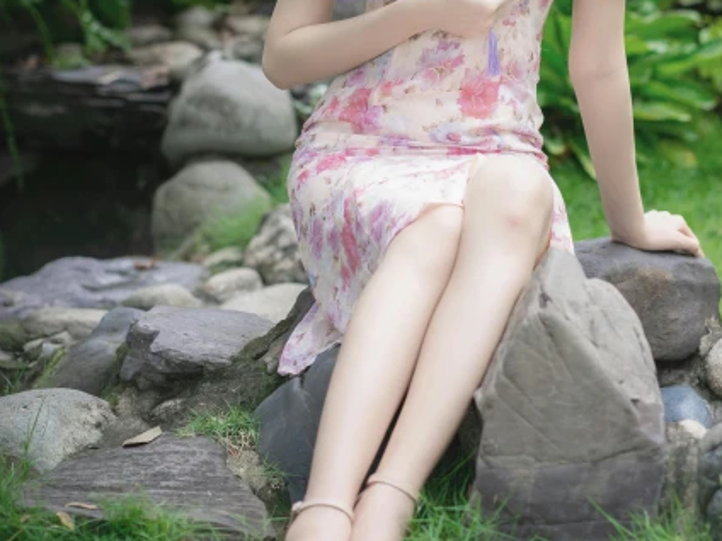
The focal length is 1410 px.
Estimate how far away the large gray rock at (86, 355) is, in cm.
327.9
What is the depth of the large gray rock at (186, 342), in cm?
302.9
